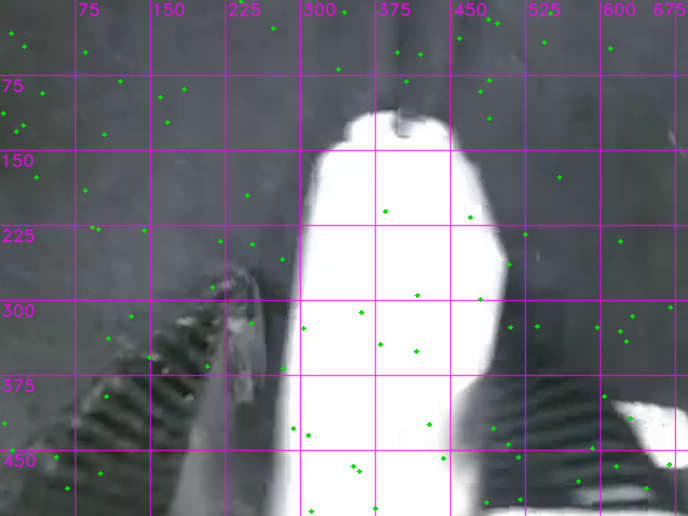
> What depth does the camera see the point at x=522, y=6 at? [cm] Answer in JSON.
{"result_cm": 9.2}
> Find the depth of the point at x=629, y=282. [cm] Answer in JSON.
{"result_cm": 11.3}
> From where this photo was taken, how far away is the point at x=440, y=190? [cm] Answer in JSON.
{"result_cm": 9.9}
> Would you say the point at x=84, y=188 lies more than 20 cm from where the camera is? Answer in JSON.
{"result": false}
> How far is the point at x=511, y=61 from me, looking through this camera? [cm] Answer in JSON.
{"result_cm": 9.6}
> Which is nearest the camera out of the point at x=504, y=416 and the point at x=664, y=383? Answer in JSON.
{"result": "point at x=504, y=416"}
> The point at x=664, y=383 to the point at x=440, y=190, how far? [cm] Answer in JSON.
{"result_cm": 5.1}
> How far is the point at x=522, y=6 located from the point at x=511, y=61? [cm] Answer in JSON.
{"result_cm": 0.7}
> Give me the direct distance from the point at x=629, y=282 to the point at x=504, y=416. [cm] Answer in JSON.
{"result_cm": 3.0}
